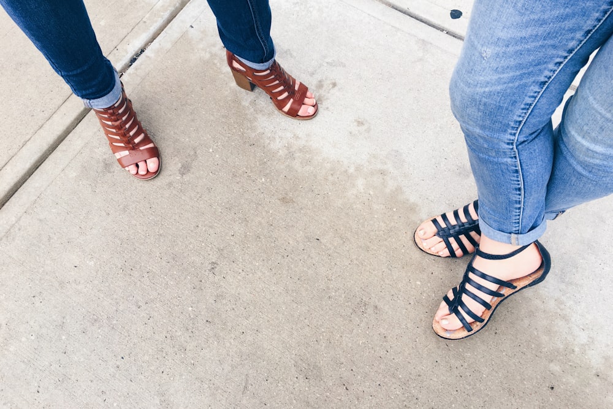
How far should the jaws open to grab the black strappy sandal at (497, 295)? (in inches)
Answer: Around 3.3 in across.
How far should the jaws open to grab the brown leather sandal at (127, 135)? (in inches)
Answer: Around 2.9 in across.
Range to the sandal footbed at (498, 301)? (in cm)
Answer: The sandal footbed at (498, 301) sits about 82.7 cm away.
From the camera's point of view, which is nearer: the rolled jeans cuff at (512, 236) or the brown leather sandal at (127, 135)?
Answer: Should be the rolled jeans cuff.
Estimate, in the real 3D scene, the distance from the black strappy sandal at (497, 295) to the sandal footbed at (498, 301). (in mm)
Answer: They're about 18 mm apart.
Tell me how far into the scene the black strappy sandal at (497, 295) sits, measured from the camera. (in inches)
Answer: 32.1 in from the camera.
